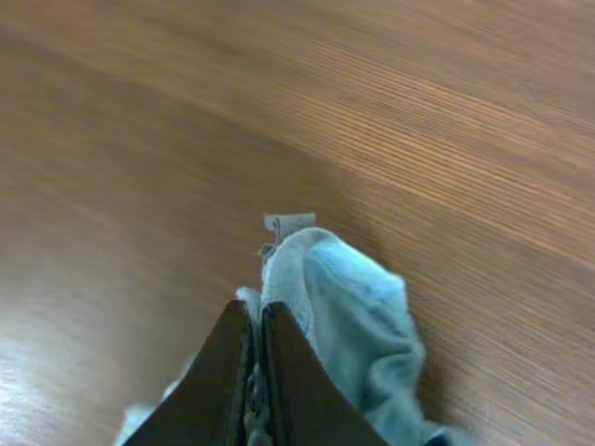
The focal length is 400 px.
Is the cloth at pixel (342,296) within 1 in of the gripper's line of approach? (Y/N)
N
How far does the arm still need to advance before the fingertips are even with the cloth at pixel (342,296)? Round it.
The cloth at pixel (342,296) is 8 cm ahead.
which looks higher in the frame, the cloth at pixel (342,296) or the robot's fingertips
In the frame, the cloth at pixel (342,296) appears higher than the robot's fingertips.
